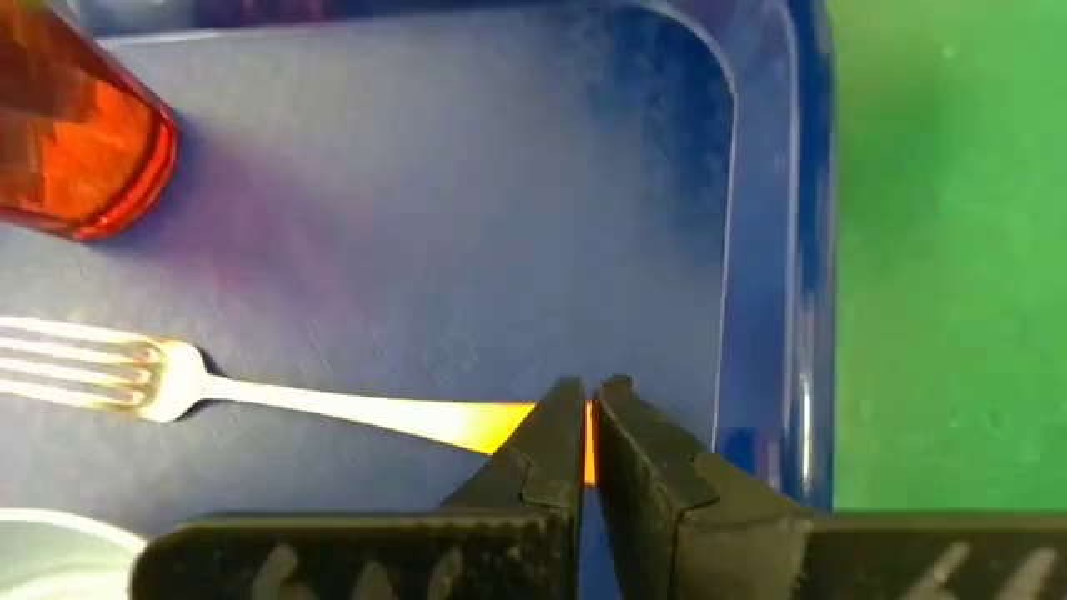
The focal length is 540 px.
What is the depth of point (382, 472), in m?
0.157
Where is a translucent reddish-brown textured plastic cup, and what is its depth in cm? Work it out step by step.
Location: (87, 125)
Edges: (88, 40), (88, 237)
Apparent span = 237 − 40 = 197 px
Physical span ≈ 7.2 cm
Distance from the camera = focal length × physical span / apparent span = 540 × 7.2 / 197 = 19.7 cm
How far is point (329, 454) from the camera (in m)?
0.163
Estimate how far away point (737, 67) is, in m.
0.156
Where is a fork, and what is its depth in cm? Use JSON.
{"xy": [105, 369], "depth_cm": 19.3}
